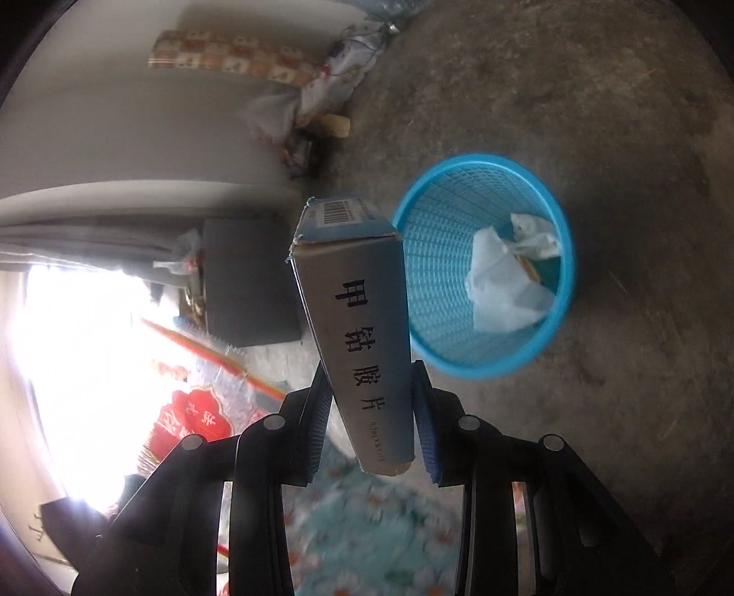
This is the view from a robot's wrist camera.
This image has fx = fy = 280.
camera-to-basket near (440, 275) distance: 43.3 centimeters
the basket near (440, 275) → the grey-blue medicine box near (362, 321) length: 36.9 centimeters
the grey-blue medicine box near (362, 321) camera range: 8.3 centimeters
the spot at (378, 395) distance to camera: 10.0 centimeters
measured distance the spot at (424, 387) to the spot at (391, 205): 65.6 centimeters
